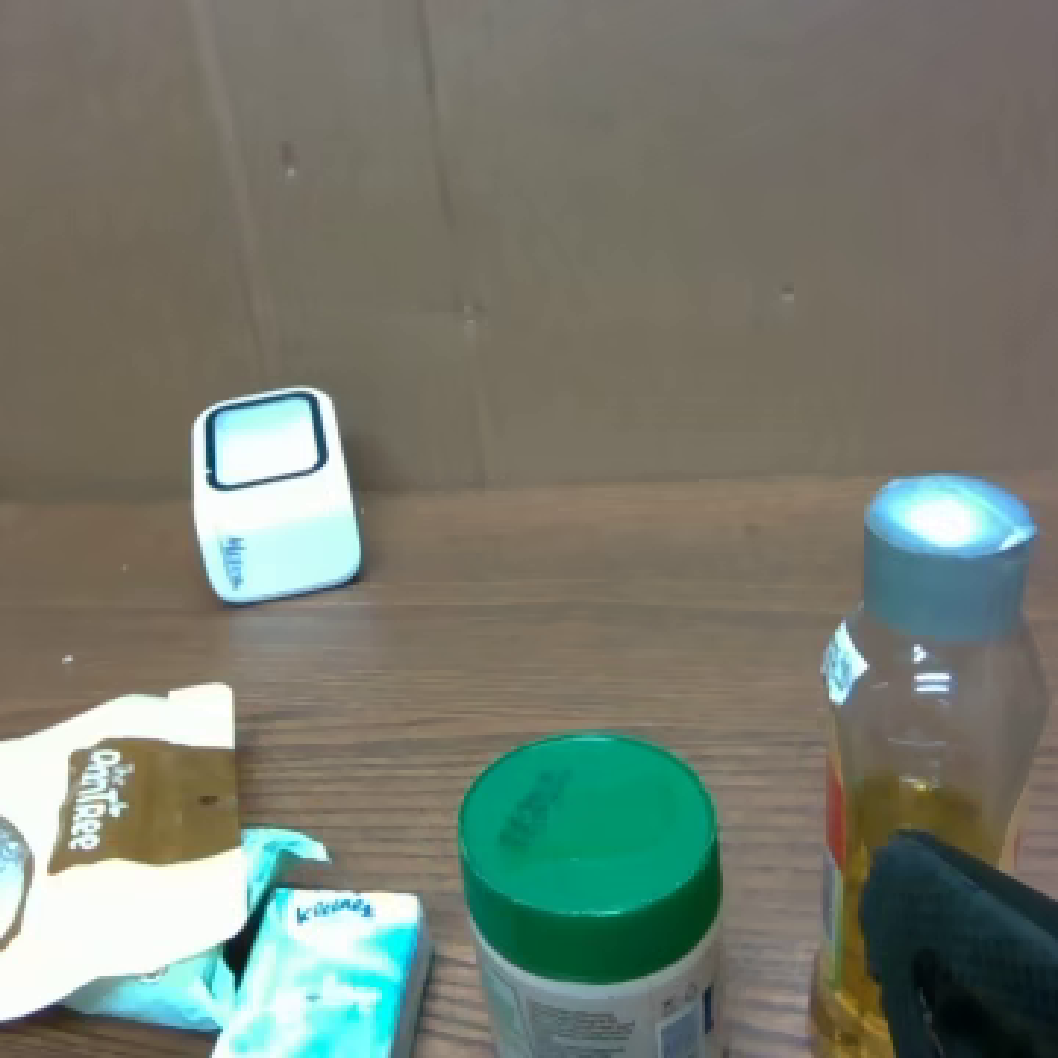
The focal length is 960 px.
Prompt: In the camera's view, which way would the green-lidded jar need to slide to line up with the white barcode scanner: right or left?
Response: left

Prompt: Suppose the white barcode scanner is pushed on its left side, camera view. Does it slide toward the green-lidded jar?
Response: yes

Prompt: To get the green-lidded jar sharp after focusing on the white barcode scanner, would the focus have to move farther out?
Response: no

